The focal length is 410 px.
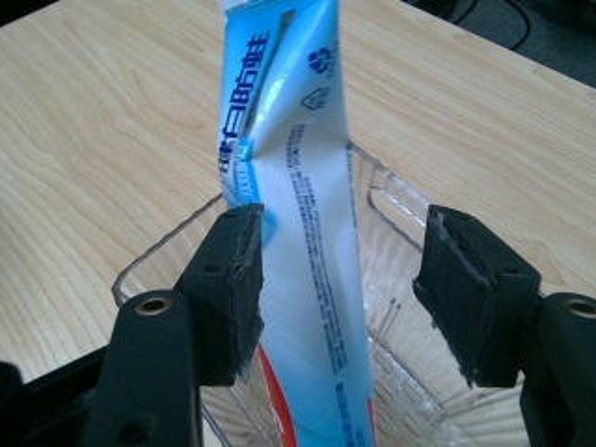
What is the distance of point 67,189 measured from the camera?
28.0 cm

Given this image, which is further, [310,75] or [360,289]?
[360,289]

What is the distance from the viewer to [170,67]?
13.52 inches

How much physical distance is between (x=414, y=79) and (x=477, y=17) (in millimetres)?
1418

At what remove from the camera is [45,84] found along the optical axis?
0.34 m

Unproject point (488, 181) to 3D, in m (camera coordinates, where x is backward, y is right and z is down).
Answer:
(-0.268, 0.129, -0.028)

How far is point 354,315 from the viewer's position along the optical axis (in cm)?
13.5

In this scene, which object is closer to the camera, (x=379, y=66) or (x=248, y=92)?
(x=248, y=92)

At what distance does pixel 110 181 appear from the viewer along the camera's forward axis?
282mm

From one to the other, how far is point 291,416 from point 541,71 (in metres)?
0.34

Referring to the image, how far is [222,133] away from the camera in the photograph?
122 millimetres

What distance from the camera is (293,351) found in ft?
0.41

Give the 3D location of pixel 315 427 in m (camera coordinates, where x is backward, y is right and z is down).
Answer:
(-0.132, 0.006, 0.067)

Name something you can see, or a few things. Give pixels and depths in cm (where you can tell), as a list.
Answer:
- ribbed clear bin (392,209)
- tube (295,177): 11.9 cm

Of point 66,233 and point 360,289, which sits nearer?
point 360,289

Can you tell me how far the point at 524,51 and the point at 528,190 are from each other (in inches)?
54.12

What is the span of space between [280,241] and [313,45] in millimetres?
53

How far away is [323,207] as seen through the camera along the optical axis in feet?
0.42
